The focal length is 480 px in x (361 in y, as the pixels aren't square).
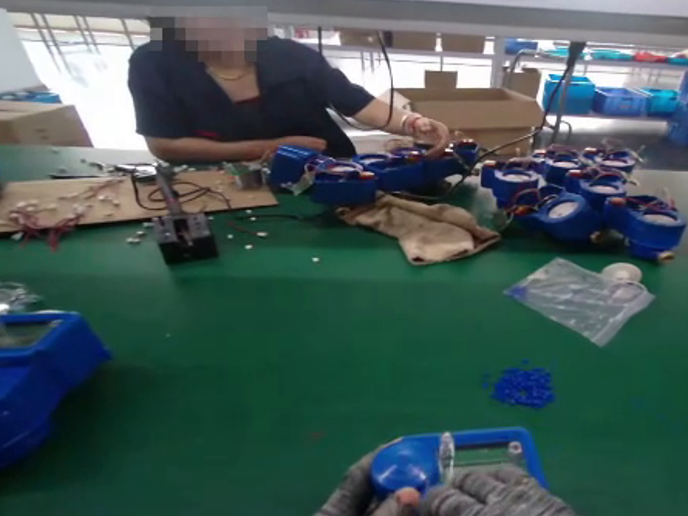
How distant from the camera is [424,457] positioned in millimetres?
316

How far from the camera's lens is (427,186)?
1080 millimetres

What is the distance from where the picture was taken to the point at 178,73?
1.25 m

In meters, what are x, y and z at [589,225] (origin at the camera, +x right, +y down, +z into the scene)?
(0.407, -0.071, 0.726)

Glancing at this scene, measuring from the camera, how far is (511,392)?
485 mm

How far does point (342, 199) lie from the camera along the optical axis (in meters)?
0.95

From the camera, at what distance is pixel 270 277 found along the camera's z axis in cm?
79.5

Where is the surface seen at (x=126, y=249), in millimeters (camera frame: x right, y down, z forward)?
(-339, -21, 932)

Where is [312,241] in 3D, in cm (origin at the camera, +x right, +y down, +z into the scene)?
(-4.5, -3.9, 88.7)

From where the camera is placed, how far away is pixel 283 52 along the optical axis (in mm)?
1217

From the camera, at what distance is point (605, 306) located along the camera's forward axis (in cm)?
57.6

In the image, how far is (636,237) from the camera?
2.252 ft
